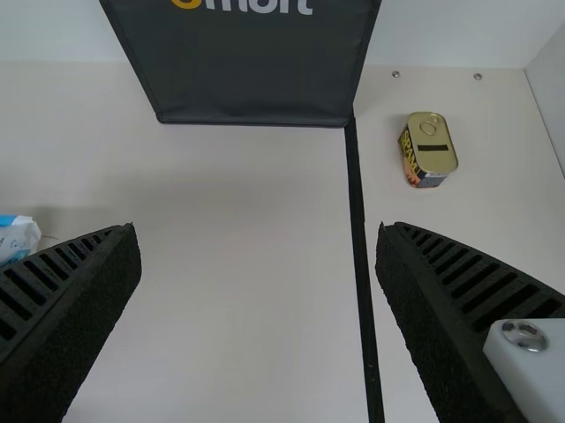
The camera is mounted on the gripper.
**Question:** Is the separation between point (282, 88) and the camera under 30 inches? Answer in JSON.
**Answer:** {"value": true}

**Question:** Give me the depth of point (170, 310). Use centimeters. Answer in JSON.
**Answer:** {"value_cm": 41.4}

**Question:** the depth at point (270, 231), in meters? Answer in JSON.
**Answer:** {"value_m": 0.458}

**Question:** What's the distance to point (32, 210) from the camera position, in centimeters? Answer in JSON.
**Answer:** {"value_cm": 46.3}

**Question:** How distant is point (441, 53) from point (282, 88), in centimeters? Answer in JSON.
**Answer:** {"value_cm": 29.6}

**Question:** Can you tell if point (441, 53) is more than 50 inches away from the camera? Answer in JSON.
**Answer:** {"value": false}

